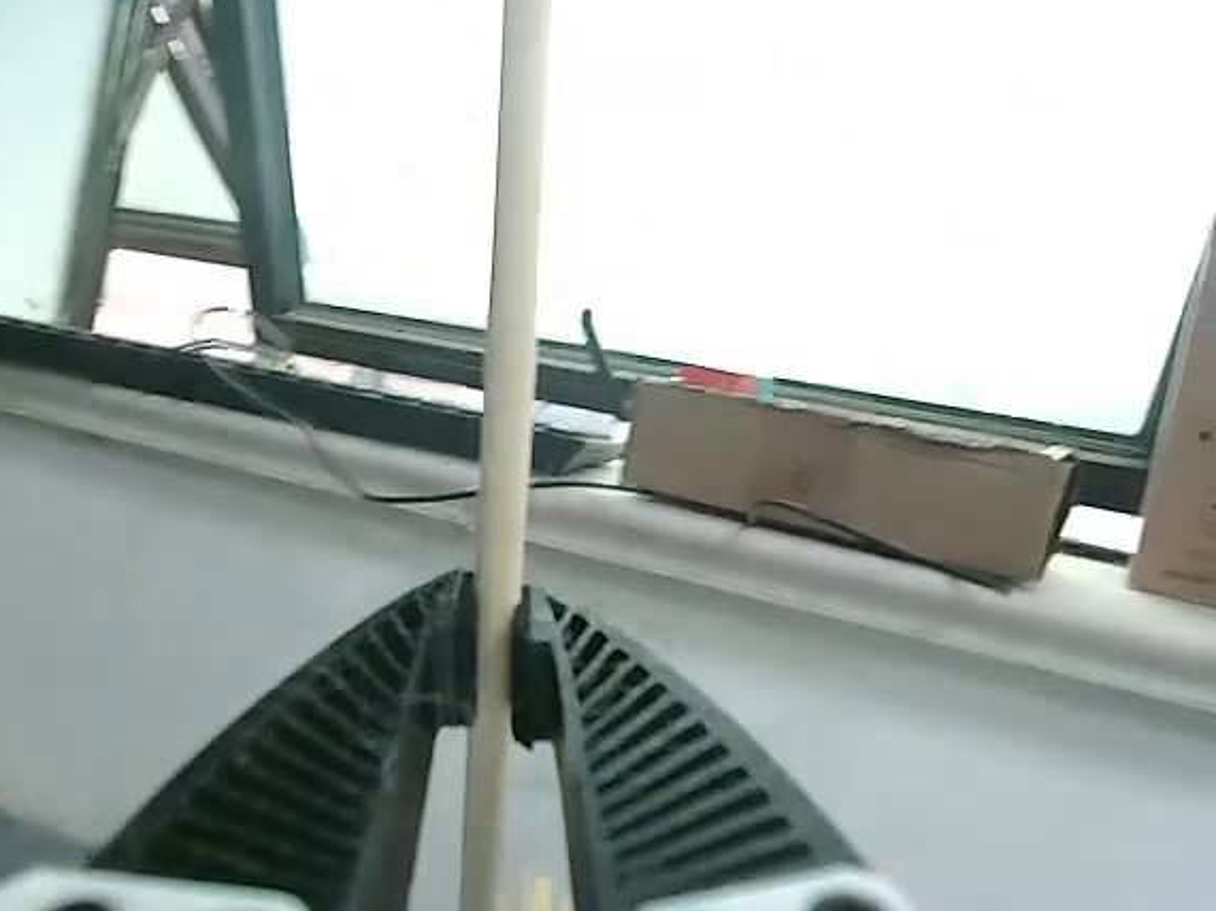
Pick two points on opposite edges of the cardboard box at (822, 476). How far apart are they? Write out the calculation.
Real size ≈ 17.1 cm
Endpoints: (628, 442), (1062, 518)
Size in pixels = √((1062 - 628)² + (518 - 442)²) = 441 px
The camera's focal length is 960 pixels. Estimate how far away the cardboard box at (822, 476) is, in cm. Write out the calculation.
Depth = focal length · real size / size in pixels = 960 · 17.1 / 441 = 37.2 cm
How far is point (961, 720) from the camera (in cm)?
40.0
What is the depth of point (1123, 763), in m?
0.380
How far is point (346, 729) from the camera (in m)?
0.095
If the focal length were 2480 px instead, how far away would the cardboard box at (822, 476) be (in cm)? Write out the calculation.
Depth = focal length · real size / size in pixels = 2480 · 17.1 / 441 = 96.2 cm
